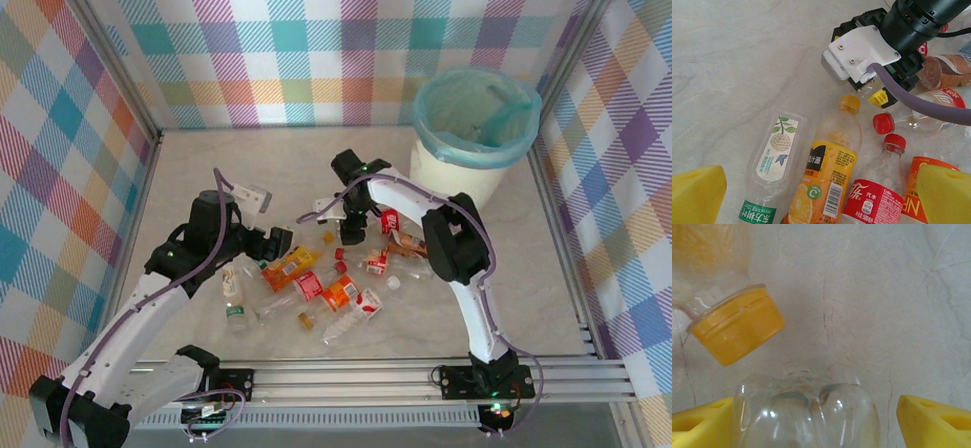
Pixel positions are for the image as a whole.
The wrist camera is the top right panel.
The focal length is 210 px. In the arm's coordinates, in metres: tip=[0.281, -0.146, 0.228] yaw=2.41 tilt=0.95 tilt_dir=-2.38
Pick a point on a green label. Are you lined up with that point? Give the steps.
Green label: pixel (757, 213)
Going straight down, the gripper lands at: (804, 195)
Gap right in the picture ≈ -0.050 m
Gap up in the picture ≈ -0.018 m
Picture right, in the arm's axes = (cos(yaw), sin(yaw)) = (cos(2.41), sin(2.41)) = (-0.744, 0.668)
Picture up, in the arm's axes = (-sin(yaw), cos(yaw)) = (-0.668, -0.744)
Move = gap right · picture right + gap up · picture up = -0.050 · (-0.744, 0.668) + (-0.018) · (-0.668, -0.744) = (0.049, -0.020) m
Goal = tip + move = (0.281, -0.146) + (0.049, -0.020) = (0.330, -0.166) m
Length of the move = √(0.049² + (-0.020)²) = 0.053 m
Lined up (within 0.02 m)? 0.053 ≥ 0.02, so no
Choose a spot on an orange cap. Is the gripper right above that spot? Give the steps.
Orange cap: pixel (849, 104)
Going straight down, the gripper lands at: (804, 195)
Gap right in the picture ≈ 0.061 m
Gap up in the picture ≈ 0.119 m
Picture right, in the arm's axes = (cos(yaw), sin(yaw)) = (cos(2.41), sin(2.41)) = (-0.744, 0.668)
Picture up, in the arm's axes = (-sin(yaw), cos(yaw)) = (-0.668, -0.744)
Move = gap right · picture right + gap up · picture up = 0.061 · (-0.744, 0.668) + 0.119 · (-0.668, -0.744) = (-0.125, -0.048) m
Goal = tip + move = (0.281, -0.146) + (-0.125, -0.048) = (0.156, -0.194) m
Length of the move = √((-0.125)² + (-0.048)²) = 0.134 m
Lined up (within 0.02 m)? 0.134 ≥ 0.02, so no
